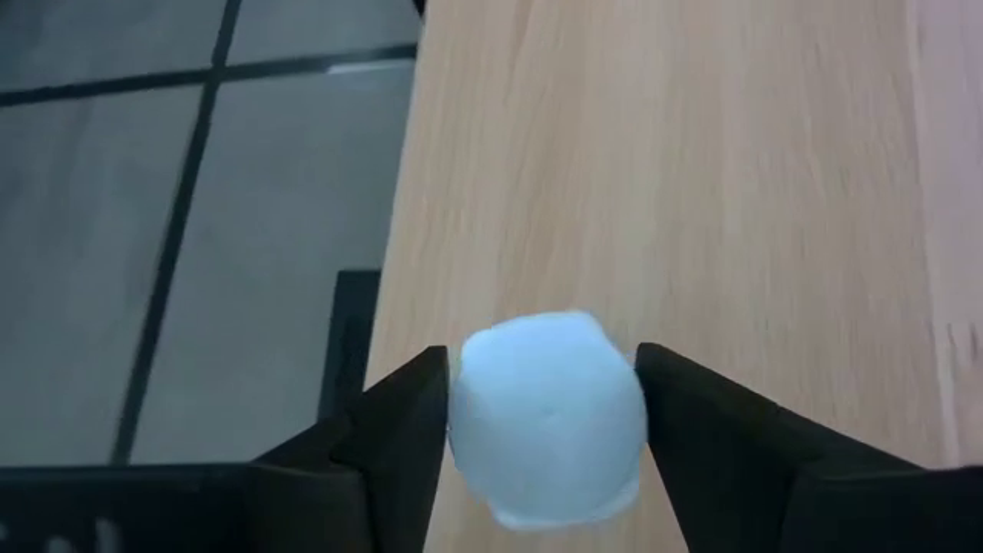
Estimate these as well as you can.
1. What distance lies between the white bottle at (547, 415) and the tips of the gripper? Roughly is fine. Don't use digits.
Two centimetres.
